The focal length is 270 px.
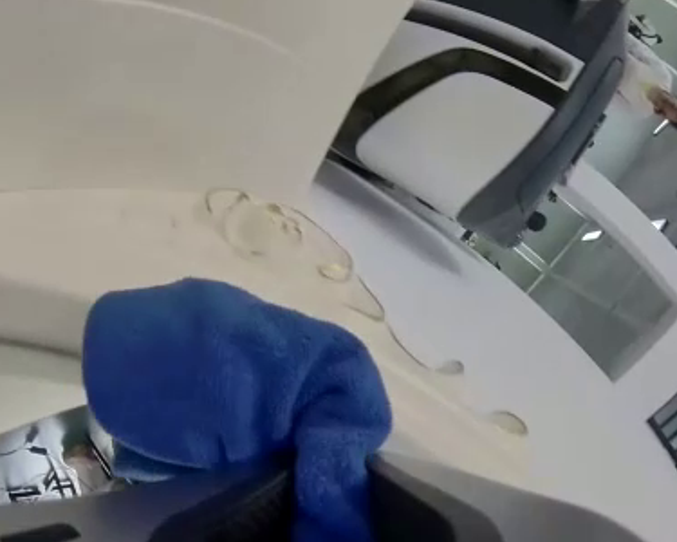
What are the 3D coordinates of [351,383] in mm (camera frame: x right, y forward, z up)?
(5, 89, -39)

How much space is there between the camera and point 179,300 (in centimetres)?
8.3

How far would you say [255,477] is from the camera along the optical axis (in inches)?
2.54

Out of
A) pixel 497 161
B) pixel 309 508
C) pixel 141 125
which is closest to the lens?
pixel 309 508

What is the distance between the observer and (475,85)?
1.388 feet

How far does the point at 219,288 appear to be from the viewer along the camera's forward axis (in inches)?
3.54

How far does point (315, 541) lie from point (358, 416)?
0.046 metres

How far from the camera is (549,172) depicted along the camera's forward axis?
16.94 inches

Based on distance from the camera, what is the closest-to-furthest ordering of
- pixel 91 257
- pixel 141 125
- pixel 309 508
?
pixel 309 508, pixel 91 257, pixel 141 125

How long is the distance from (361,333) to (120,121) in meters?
0.221

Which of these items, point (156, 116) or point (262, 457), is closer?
point (262, 457)

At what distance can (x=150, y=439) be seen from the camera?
2.63 inches

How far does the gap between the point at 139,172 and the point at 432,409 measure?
26.1 cm

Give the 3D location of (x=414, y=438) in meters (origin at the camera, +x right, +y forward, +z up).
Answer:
(0.035, 0.104, -0.073)

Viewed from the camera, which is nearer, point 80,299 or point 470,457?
point 80,299

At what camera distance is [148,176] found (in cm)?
19.1

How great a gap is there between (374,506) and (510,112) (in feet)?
1.856

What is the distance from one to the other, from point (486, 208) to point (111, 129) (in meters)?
0.573

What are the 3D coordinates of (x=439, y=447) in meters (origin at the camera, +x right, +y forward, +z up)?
(0.048, 0.105, -0.080)

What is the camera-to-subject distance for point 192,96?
18.4cm

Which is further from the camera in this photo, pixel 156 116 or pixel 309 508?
pixel 156 116

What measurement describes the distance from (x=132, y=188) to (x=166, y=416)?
194mm

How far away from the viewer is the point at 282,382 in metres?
0.085
